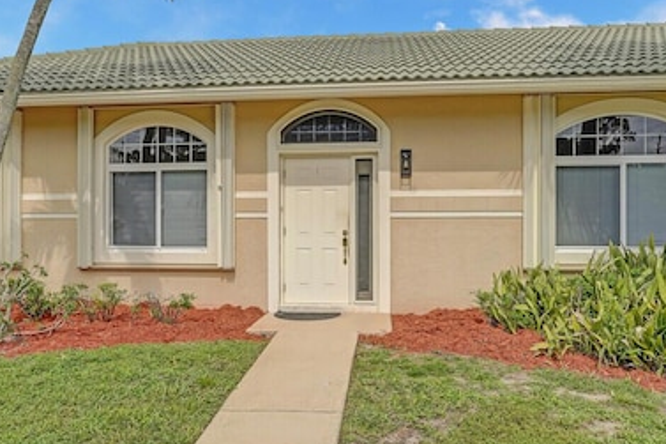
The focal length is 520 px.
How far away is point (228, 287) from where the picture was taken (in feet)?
27.1

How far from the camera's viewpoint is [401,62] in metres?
8.70

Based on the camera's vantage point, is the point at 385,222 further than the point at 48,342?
Yes

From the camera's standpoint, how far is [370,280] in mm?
8151

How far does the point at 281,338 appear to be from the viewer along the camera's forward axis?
20.9ft

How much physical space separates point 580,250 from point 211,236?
5.67m

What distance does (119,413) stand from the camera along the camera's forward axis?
161 inches

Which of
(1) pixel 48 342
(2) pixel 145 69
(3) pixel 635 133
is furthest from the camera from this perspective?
(2) pixel 145 69

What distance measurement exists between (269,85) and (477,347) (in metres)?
4.63

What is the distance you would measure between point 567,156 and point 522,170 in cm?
73

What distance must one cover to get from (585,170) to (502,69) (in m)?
2.01

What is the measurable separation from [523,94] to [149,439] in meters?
6.77

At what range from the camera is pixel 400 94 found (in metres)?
7.62

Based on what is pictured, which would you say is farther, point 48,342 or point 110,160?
point 110,160

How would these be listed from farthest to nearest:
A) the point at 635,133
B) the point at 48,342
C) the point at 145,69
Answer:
the point at 145,69 → the point at 635,133 → the point at 48,342

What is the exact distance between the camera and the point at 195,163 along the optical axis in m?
8.43

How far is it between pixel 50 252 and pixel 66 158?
5.10ft

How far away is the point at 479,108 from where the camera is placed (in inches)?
315

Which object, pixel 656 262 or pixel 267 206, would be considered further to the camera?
pixel 267 206

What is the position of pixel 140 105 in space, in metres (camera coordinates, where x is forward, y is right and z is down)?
(8.37, -3.06, -1.85)

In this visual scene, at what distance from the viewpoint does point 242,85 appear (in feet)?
25.3

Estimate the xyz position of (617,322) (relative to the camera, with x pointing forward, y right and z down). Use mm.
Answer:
(5403, 2942, 1045)

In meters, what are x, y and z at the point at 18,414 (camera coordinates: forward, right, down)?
(4.11, -2.51, 1.54)
